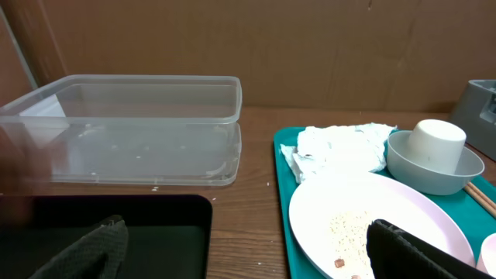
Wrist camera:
Input: How far is the white cup located at (436,139) from where the fingertips are, in millimeters?
Output: Roughly 340 millimetres.
Input: Estimate how far the white napkin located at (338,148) sits to the left or right of the gripper tips. (in millimeters)
Output: Best guess: 138 millimetres right.
Input: How far am I from the teal tray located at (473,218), measured at the fingertips, in millimeters?
Output: Looks like 368 millimetres.
